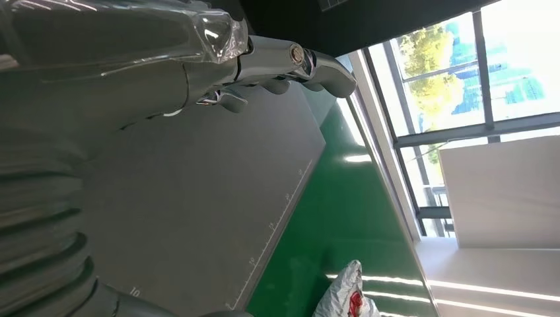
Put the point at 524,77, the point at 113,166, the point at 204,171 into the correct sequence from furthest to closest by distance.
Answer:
the point at 524,77 > the point at 204,171 > the point at 113,166

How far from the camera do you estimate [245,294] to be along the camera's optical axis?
0.917 ft

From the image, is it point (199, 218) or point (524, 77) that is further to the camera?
point (524, 77)

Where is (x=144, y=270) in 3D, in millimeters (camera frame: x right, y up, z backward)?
(-91, -74, -192)

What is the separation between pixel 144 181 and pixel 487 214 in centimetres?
275.4

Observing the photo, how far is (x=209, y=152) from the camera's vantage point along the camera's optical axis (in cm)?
26.3

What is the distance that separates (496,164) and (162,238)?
8.323ft

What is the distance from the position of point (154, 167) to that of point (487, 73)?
2.594m

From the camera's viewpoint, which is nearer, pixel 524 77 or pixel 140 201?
pixel 140 201

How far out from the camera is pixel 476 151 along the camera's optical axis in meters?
2.138

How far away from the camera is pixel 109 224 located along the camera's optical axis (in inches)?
6.93

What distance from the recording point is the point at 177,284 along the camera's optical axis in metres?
0.213

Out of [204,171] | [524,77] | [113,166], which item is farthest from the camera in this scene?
[524,77]

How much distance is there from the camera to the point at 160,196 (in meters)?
0.211

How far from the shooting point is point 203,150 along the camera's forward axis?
0.845 ft

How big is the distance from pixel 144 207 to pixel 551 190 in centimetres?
268.2

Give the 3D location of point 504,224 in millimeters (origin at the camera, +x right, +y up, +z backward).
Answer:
(1773, -505, -2229)

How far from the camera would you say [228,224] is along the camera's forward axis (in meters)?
0.271

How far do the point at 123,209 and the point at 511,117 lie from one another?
2.736m

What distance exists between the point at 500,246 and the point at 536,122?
1.014 meters

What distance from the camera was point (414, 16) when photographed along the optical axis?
26.5 centimetres

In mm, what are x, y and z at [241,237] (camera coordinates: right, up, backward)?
(-38, -76, -285)
